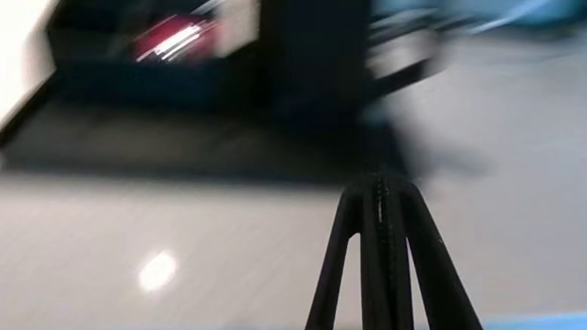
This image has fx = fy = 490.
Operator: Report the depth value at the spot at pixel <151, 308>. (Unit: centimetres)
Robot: 29.4 centimetres
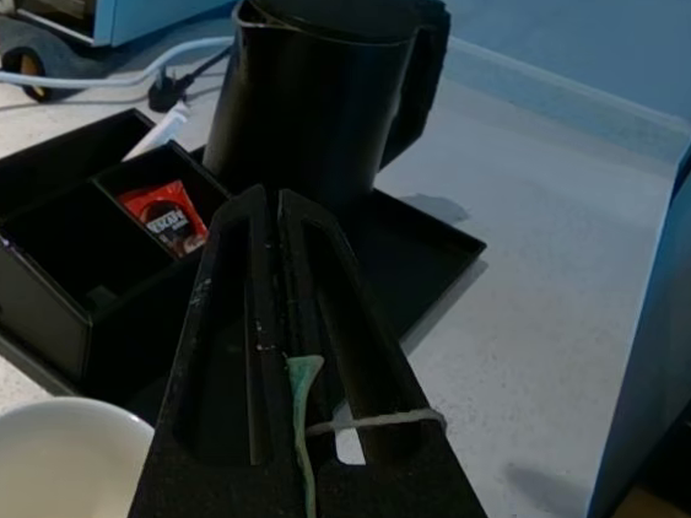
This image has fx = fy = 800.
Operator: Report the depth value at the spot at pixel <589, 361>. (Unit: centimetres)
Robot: 61.7 centimetres
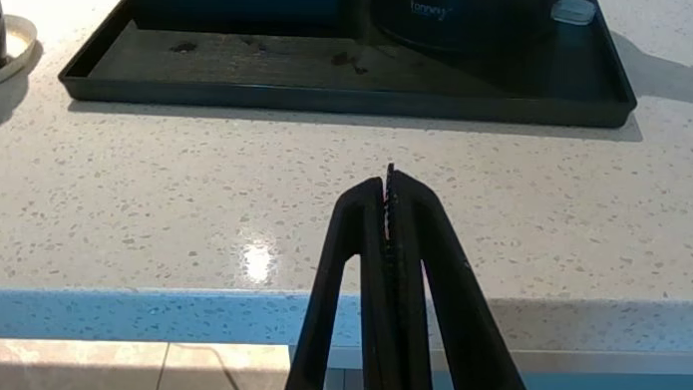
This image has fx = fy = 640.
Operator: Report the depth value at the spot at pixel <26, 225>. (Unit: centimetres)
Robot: 32.5 centimetres
